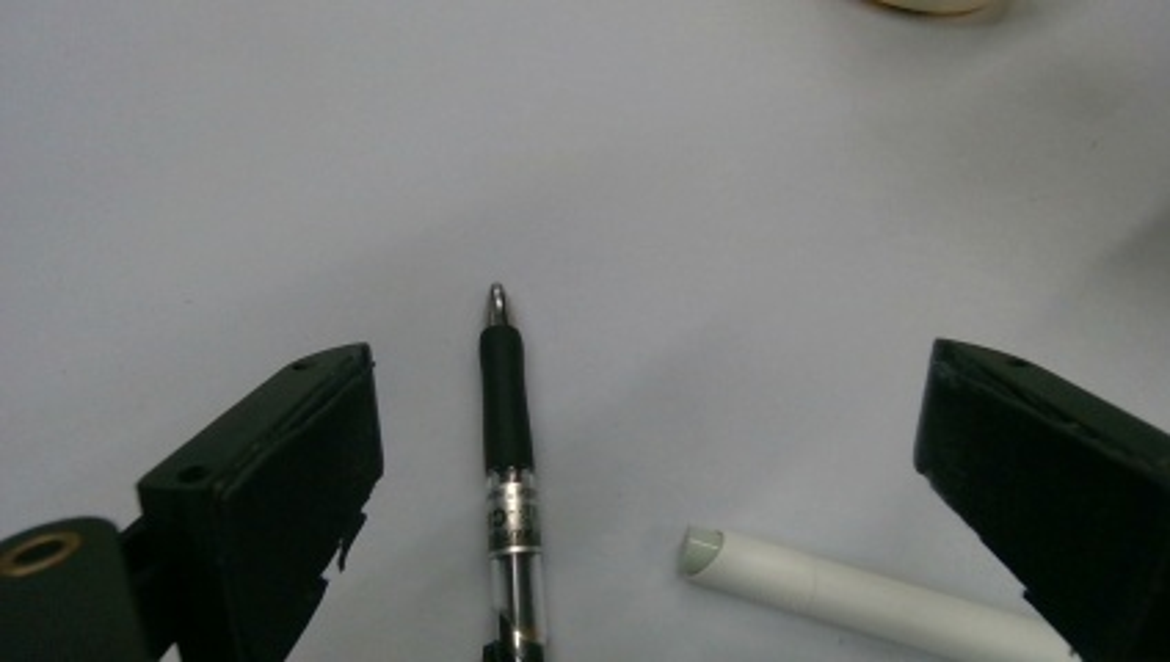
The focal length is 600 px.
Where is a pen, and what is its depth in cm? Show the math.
Location: (514, 508)
Opposite edges: (487, 473), (534, 472)
Span in the image = √((534 - 487)² + (473 - 472)²) = 47 px
Actual span ≈ 1.1 cm
Distance from the camera = focal length × actual span / span in the image = 600 × 1.1 / 47 = 14.0 cm
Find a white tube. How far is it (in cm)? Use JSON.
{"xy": [765, 572], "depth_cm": 13.2}
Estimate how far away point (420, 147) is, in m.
0.204
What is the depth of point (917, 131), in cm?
22.2
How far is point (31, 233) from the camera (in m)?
0.179
